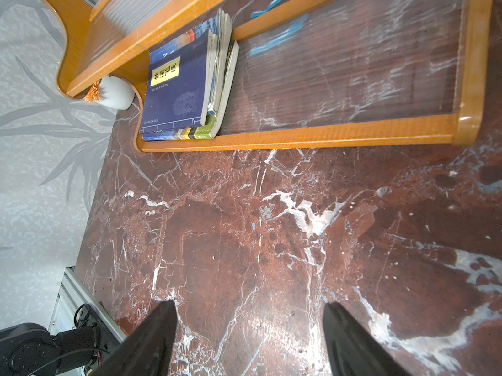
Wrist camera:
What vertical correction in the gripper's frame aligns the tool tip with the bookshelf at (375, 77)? up 8.7 cm
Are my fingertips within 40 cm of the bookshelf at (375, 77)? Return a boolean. true
